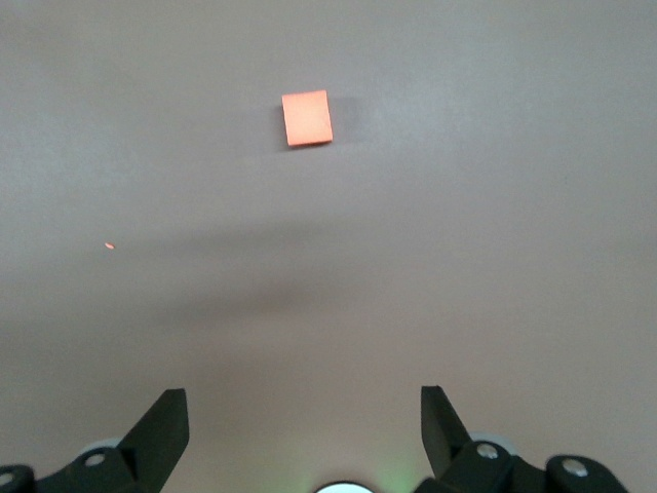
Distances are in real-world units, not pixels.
**Estimate the distance that separates the spot at (424, 306) and the spot at (538, 344). A rough figure will do. Use a full sentence.**
Between the spot at (424, 306) and the spot at (538, 344), the distance is 20 centimetres.

**As seen in the photo, which lies farther from the camera: the spot at (571, 47) or the spot at (30, 389)? Use a full sentence.**
Out of the spot at (571, 47) and the spot at (30, 389), the one further from the camera is the spot at (30, 389).

**Depth of the spot at (424, 306) from the viewer? A rough figure will do. Use a full sentence.**
In camera coordinates, the spot at (424, 306) has a depth of 63 centimetres.

**At what distance from the camera does the spot at (197, 61) appear? A rough figure will do. Use a full sentence.**
Judging by eye, the spot at (197, 61) is 56 centimetres from the camera.

**How far back from the lens is the spot at (538, 344)? A rough figure will do. Use a full sentence.**
In camera coordinates, the spot at (538, 344) has a depth of 64 centimetres.

